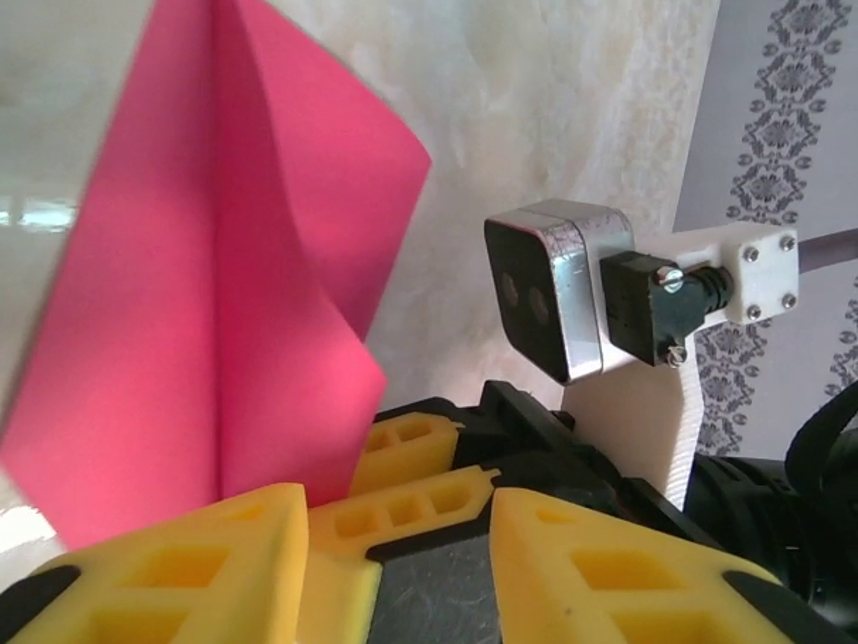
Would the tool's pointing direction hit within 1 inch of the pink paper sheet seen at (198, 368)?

no

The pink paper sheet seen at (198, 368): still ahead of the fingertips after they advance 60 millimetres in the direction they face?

no

